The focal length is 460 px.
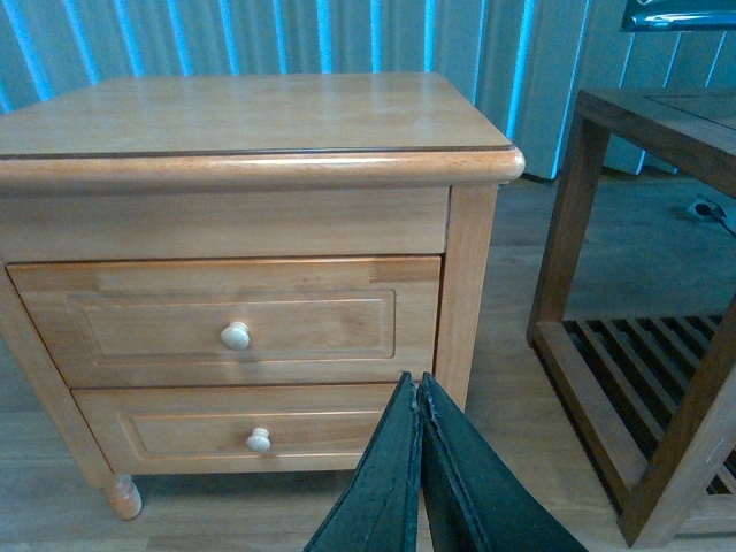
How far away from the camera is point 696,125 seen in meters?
0.48

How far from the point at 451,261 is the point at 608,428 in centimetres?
44.3

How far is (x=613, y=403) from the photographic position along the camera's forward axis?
72.3cm

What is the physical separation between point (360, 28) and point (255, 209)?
1196 millimetres

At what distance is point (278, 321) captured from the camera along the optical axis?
419 millimetres

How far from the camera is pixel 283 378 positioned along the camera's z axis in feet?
1.51

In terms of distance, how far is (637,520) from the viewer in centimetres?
55.0

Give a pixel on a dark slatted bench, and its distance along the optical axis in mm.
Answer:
(643, 345), 799 mm

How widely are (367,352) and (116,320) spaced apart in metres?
0.23

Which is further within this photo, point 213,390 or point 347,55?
point 347,55

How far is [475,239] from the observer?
38.0cm

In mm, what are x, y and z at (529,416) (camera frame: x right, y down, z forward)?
(262, 221, 743)

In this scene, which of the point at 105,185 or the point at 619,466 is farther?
the point at 619,466

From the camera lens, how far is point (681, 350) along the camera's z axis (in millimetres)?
773

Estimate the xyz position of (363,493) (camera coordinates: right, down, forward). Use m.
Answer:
(-0.001, 0.030, 0.065)

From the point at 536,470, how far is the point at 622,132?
0.48 m

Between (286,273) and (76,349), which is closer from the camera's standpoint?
(286,273)

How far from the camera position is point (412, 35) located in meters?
1.34
